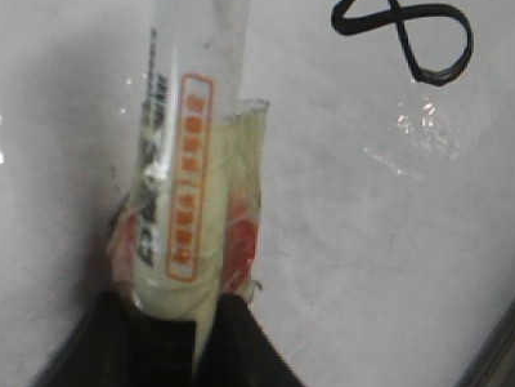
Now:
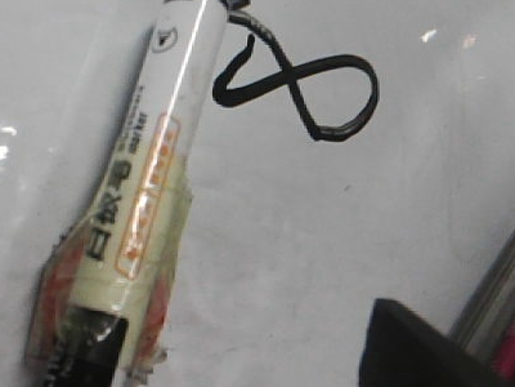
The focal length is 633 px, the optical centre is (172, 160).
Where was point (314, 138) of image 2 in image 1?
[416, 79]
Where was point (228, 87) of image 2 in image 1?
[345, 16]
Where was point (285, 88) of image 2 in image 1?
[393, 26]
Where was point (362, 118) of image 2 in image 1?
[458, 67]
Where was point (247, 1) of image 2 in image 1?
out of view
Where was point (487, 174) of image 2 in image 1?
out of view
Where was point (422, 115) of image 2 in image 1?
[509, 74]
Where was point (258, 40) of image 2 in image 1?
out of view
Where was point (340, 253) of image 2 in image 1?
[433, 193]
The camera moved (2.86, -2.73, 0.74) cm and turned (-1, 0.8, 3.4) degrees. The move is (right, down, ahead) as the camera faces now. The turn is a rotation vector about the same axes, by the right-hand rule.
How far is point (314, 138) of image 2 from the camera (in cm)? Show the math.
In image 1: (416, 79)
Lens distortion: small
Without the rotation = (416, 79) rotated by (1, -0.8, -3.4) degrees = (401, 54)
Disparity in x = 401 − 314 = 87 px
Pixels from centre = 401 − 172 = 229 px
Depth = (focal length × move right − pixels from centre × move ahead) / disparity = (633 × 2.86 − 229 × 0.74) / 87 = (1810.38 − 169.46) / 87 = 1640.92 / 87 = 18.9 cm
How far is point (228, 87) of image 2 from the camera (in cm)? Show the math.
In image 1: (345, 16)
Lens distortion: small
Without the rotation = (345, 16) rotated by (1, -0.8, -3.4) degrees = (327, -5)
Disparity in x = 327 − 228 = 99 px
Pixels from centre = 327 − 172 = 155 px
Depth = (focal length × move right − pixels from centre × move ahead) / disparity = (633 × 2.86 − 155 × 0.74) / 99 = (1810.38 − 114.7) / 99 = 1695.68 / 99 = 17.1 cm
